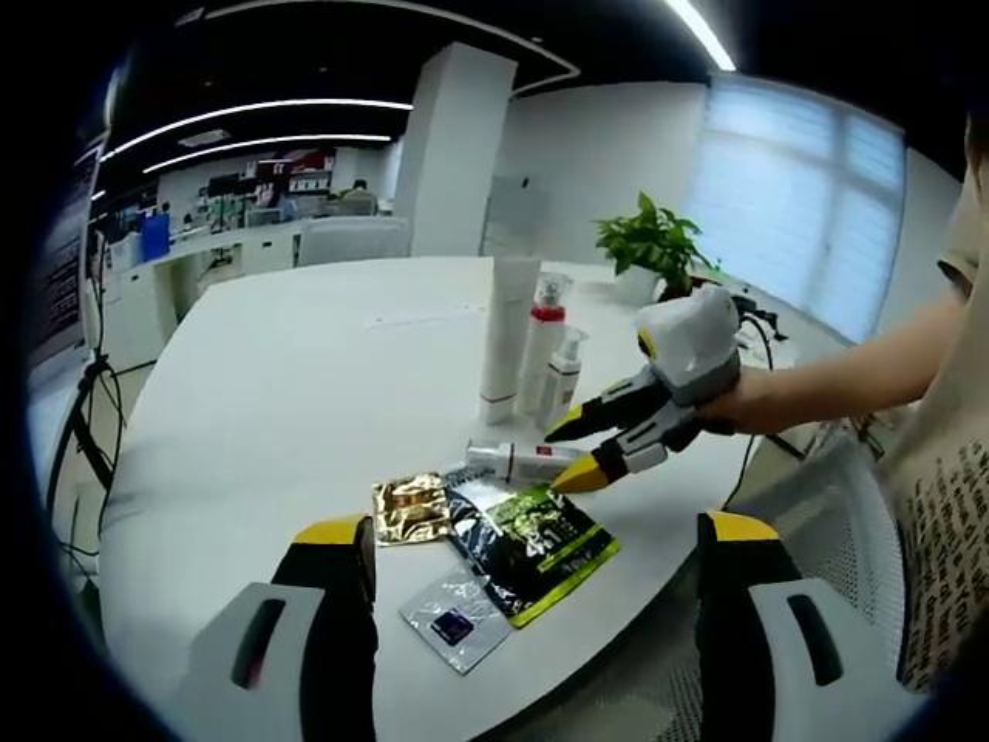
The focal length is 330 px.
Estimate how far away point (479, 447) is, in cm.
29.1
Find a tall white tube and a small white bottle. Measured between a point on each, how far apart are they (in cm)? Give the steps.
Tall white tube: at (513, 282), depth ≈ 29.4 cm
Small white bottle: at (564, 364), depth ≈ 32.5 cm
Offset across the image ≈ 9.0 cm
Depth offset = 32.5 - 29.4 = 3.1 cm
Total distance = √(offset across the image² + depth offset²) = √(9.0² + 3.1²) = 9.5 cm
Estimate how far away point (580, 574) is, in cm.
21.9
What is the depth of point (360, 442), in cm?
29.8
